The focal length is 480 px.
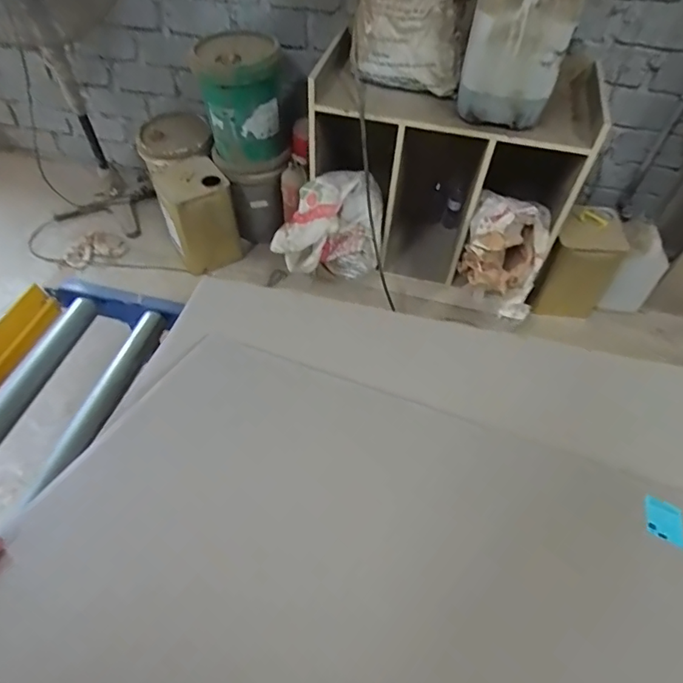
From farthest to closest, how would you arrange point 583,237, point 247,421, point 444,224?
point 444,224 → point 583,237 → point 247,421

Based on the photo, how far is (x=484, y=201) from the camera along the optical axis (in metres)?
1.589

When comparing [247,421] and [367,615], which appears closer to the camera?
[367,615]

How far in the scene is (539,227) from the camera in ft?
5.272

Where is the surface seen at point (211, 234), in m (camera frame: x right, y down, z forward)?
(-0.524, -0.434, 1.959)

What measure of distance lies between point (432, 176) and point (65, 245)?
167.7cm

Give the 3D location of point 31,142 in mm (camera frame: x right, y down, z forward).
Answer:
(-1449, -933, 2265)

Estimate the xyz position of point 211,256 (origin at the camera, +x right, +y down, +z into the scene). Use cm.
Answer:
(-55.0, -36.0, 205.6)

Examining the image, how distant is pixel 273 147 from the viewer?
1996mm

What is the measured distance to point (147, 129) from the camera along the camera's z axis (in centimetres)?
194.7

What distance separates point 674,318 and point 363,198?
1.278m

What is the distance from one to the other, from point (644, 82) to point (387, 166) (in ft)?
3.018

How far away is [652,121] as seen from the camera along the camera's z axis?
5.568 ft

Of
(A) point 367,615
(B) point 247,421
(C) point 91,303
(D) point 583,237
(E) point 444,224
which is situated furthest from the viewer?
(E) point 444,224

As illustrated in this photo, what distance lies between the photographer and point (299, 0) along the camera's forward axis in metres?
1.682

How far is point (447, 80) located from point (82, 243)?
62.46 inches

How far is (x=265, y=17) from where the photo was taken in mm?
1742

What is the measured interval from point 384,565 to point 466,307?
156.8cm

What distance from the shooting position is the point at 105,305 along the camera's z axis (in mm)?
1156

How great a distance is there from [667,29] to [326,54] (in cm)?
106.6

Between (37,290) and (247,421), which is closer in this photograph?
(247,421)

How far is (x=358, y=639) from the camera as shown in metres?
0.462

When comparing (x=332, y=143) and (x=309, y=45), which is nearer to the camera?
(x=332, y=143)
